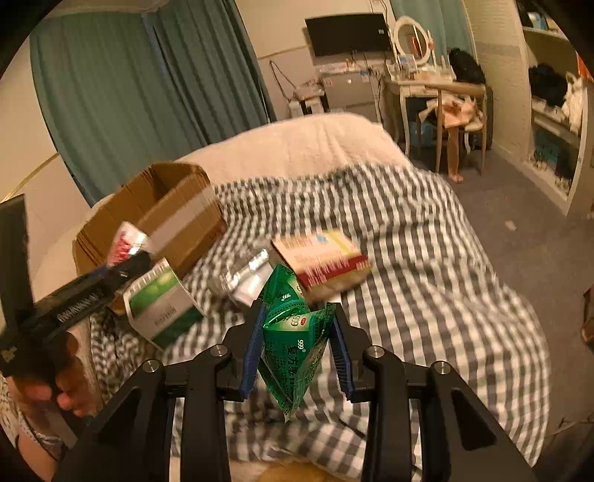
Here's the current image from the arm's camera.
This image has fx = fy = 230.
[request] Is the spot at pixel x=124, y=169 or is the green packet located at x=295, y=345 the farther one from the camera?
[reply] the spot at pixel x=124, y=169
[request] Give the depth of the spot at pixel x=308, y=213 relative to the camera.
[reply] 394 mm
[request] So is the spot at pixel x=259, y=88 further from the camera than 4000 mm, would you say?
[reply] no
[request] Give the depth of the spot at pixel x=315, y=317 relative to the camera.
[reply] 108 mm
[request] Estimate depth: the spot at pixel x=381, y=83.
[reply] 1650 mm
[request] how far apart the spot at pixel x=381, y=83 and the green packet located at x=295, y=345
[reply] 2373 mm
